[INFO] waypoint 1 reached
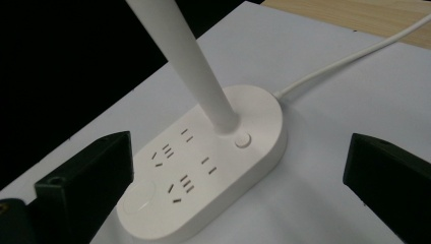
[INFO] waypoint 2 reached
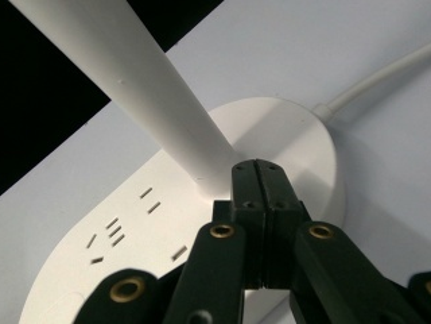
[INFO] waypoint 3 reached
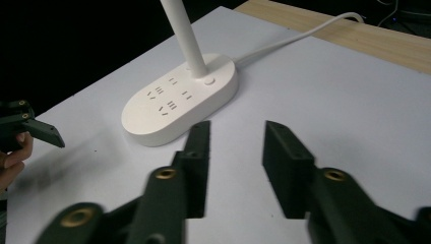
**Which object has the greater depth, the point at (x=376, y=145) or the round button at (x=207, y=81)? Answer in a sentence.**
Of the point at (x=376, y=145) and the round button at (x=207, y=81), the more remote from the camera is the round button at (x=207, y=81).

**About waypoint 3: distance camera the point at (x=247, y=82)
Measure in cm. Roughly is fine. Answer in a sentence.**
In camera coordinates, the point at (x=247, y=82) has a depth of 33 centimetres.

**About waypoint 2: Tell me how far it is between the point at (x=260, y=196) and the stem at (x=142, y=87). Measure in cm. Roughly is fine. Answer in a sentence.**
The direct distance between the point at (x=260, y=196) and the stem at (x=142, y=87) works out to 5 centimetres.

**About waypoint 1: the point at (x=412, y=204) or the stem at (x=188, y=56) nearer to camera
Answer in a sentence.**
Between the point at (x=412, y=204) and the stem at (x=188, y=56), the one closer to the camera is the point at (x=412, y=204).

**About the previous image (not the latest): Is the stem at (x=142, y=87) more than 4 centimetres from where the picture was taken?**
yes

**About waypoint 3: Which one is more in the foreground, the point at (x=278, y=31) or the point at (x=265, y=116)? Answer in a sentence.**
Comparing the point at (x=278, y=31) and the point at (x=265, y=116), the smaller distance from the camera belongs to the point at (x=265, y=116).

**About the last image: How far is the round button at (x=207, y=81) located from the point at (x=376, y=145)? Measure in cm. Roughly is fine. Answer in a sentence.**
The round button at (x=207, y=81) and the point at (x=376, y=145) sit about 21 centimetres from each other.

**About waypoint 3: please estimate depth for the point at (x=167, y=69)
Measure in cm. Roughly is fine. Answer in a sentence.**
Relative to the camera, the point at (x=167, y=69) sits at a depth of 41 centimetres.

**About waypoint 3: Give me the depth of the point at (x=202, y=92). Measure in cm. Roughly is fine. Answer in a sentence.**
Relative to the camera, the point at (x=202, y=92) sits at a depth of 29 centimetres.

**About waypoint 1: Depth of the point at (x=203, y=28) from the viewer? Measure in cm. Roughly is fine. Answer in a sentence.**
The range from the camera to the point at (x=203, y=28) is 41 centimetres.

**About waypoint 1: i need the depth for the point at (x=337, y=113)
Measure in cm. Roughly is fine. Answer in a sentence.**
In camera coordinates, the point at (x=337, y=113) has a depth of 21 centimetres.

